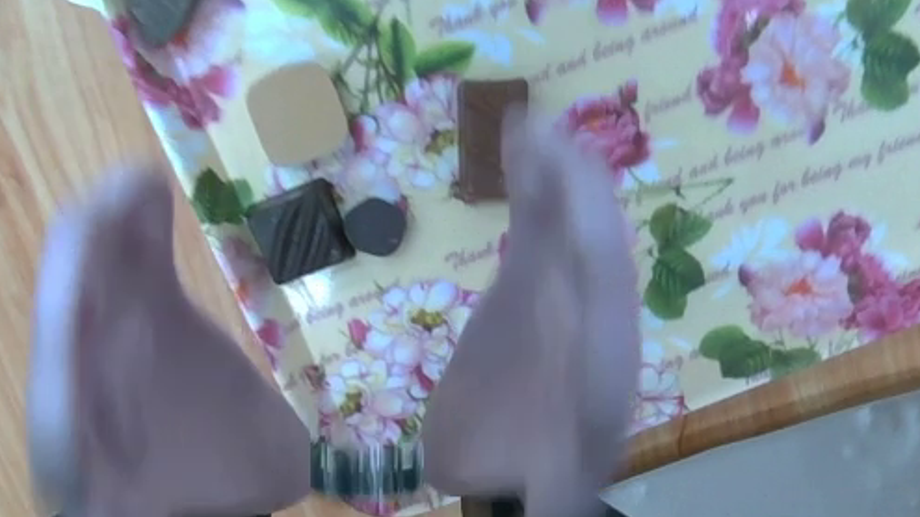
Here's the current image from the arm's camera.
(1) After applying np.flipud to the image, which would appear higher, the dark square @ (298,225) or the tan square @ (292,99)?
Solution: The dark square.
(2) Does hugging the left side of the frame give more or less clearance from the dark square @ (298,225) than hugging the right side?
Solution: Less.
